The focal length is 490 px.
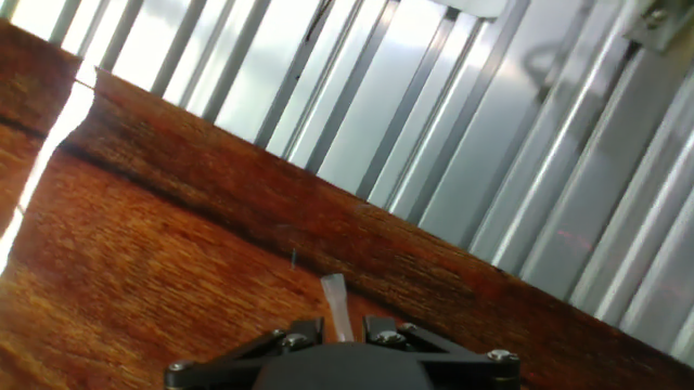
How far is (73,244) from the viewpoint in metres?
0.350

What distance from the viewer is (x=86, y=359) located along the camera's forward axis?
0.354 meters

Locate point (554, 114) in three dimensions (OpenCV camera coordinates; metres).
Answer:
(0.140, -0.052, 0.337)

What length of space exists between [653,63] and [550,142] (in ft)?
0.283

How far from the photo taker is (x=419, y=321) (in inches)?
13.55

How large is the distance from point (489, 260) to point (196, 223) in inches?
8.15

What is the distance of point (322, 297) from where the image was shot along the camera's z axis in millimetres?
345

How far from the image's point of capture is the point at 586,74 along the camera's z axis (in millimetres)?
335

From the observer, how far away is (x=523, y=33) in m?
0.336

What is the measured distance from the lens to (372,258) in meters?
0.343

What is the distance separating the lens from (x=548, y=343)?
341 mm

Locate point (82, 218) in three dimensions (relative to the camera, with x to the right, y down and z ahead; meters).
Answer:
(-0.189, 0.020, 0.349)

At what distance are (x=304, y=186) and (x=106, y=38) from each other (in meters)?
0.173

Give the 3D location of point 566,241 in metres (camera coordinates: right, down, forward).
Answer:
(0.149, 0.035, 0.340)

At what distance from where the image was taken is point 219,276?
0.347 meters

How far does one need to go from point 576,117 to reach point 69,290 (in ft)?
1.231

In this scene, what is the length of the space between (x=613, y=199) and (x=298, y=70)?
0.769 ft

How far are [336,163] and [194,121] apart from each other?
0.103 m
